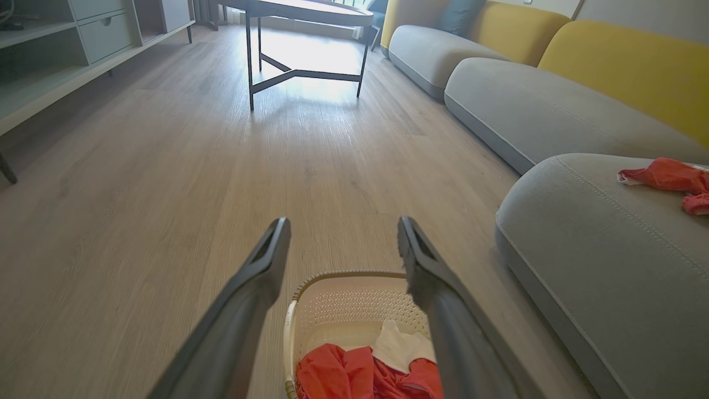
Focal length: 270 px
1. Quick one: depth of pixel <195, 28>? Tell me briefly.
Pixel <195, 28> has a depth from the camera of 255.2 centimetres.
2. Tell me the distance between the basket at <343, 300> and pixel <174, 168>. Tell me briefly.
The 3D distance between the basket at <343, 300> and pixel <174, 168> comes to 75.2 centimetres.
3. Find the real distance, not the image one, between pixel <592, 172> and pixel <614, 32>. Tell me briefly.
Between pixel <592, 172> and pixel <614, 32>, the distance is 135.6 centimetres.
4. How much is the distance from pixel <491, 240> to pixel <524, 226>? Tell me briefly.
Straight-line distance, pixel <491, 240> to pixel <524, 226>: 22.8 centimetres.
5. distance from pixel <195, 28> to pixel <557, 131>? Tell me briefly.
Pixel <195, 28> and pixel <557, 131> sit about 307.5 centimetres from each other.
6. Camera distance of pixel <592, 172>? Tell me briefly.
In this image, the depth of pixel <592, 172> is roughly 54.1 centimetres.
